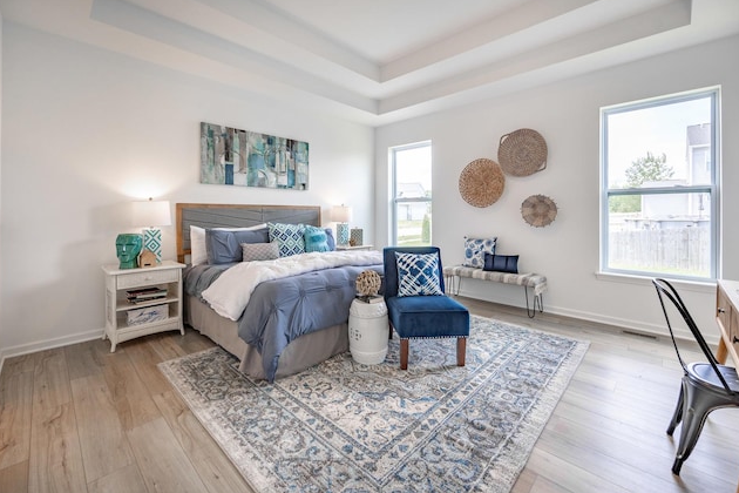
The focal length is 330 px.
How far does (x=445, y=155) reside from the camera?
4.84 meters

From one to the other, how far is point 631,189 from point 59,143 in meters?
5.44

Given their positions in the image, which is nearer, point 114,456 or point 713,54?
point 114,456

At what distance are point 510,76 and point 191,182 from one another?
3.72m

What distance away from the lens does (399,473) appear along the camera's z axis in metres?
1.49

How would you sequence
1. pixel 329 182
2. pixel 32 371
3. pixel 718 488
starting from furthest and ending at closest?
pixel 329 182 > pixel 32 371 > pixel 718 488

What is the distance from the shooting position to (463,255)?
4.71 m

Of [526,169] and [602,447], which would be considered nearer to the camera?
[602,447]

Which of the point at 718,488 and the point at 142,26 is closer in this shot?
the point at 718,488

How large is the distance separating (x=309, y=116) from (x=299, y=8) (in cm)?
182

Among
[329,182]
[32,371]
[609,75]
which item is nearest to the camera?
[32,371]

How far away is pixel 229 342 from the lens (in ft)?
8.70

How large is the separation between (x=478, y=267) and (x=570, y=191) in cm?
135

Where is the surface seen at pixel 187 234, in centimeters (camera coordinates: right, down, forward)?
(-201, -14, 367)

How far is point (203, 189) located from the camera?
12.5 ft

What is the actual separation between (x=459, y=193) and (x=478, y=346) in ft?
8.14

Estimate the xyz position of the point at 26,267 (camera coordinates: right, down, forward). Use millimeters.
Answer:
(-2877, 171, 2785)

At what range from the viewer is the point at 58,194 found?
2.90m

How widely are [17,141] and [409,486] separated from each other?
3.80m

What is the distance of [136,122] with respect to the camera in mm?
3292

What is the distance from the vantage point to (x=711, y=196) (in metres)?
3.03

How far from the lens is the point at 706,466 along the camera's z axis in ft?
5.03

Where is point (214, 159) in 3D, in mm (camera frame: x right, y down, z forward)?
(-1791, -1010, 3831)
